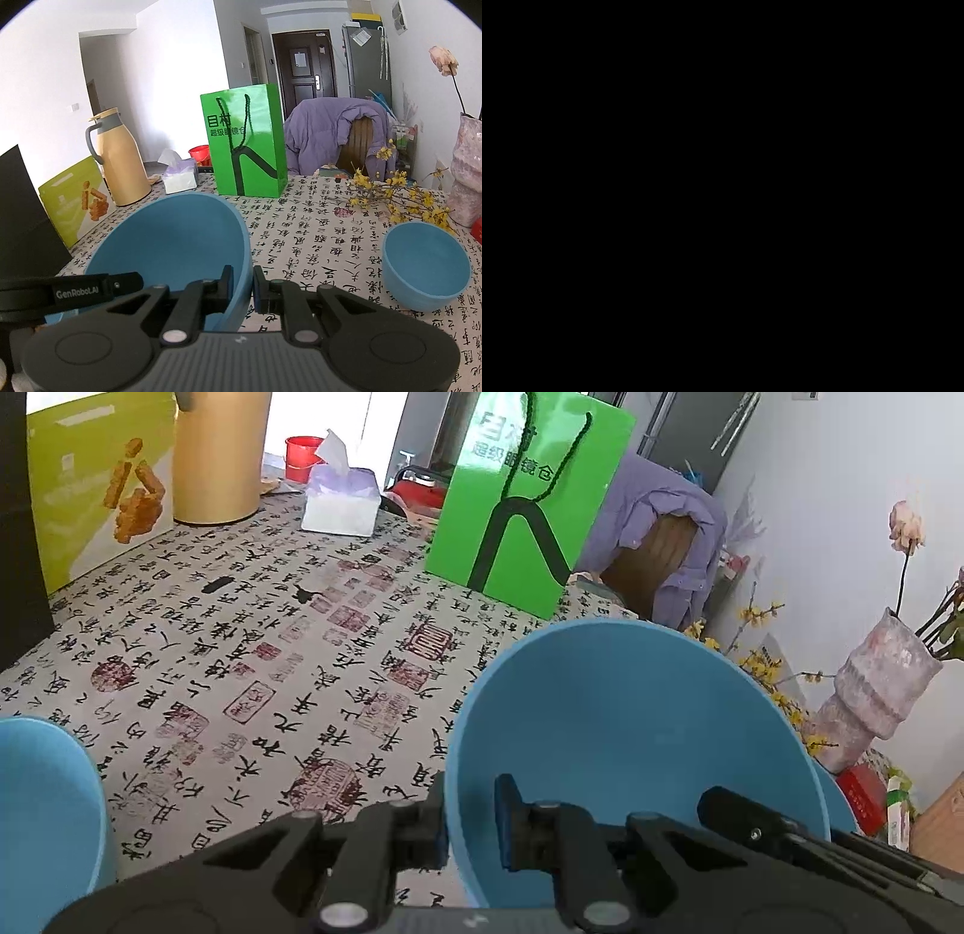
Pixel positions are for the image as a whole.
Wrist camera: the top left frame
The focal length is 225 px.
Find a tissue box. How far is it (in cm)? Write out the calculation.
Location: (179, 176)
Edges: (163, 172), (196, 165)
Size in pixels = sqrt((196 - 163)**2 + (172 - 165)**2) = 34 px
Physical size ~ 10.9 cm
Depth = focal length * physical size / size in pixels = 225 * 10.9 / 34 = 72.1 cm
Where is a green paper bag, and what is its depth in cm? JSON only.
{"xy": [245, 142], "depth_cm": 52.3}
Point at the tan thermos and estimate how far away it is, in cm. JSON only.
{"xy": [120, 159], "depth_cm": 61.9}
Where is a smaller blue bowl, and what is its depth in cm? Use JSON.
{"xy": [425, 265], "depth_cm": 27.3}
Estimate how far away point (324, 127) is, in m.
1.036
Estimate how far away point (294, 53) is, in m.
3.765
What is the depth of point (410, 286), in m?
0.198
